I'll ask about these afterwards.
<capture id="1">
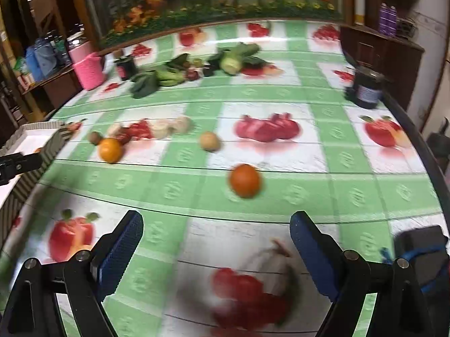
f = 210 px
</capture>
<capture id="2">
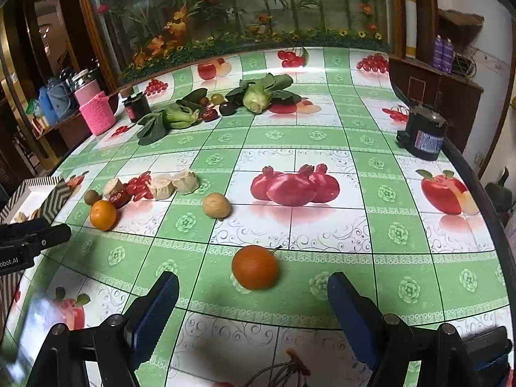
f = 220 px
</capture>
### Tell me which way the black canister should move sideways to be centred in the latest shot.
Right.

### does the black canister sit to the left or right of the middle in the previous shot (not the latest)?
Right.

